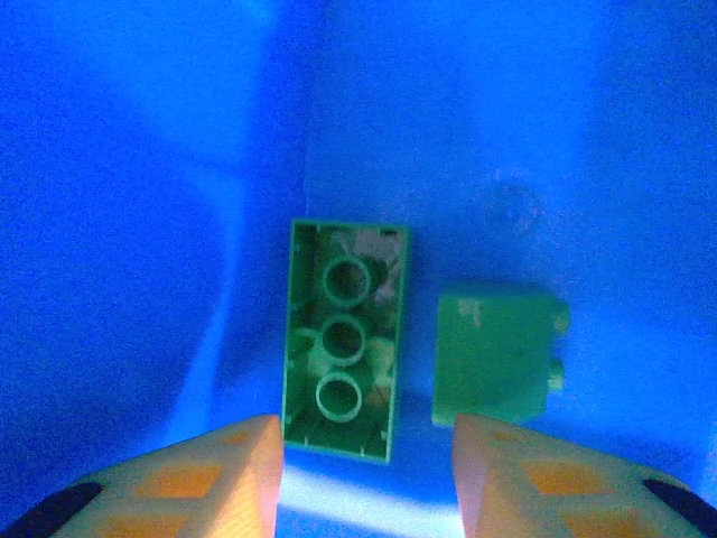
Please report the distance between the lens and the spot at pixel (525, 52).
121 millimetres
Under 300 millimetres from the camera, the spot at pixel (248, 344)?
yep
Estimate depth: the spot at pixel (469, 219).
128 millimetres
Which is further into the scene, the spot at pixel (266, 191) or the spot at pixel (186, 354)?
the spot at pixel (266, 191)
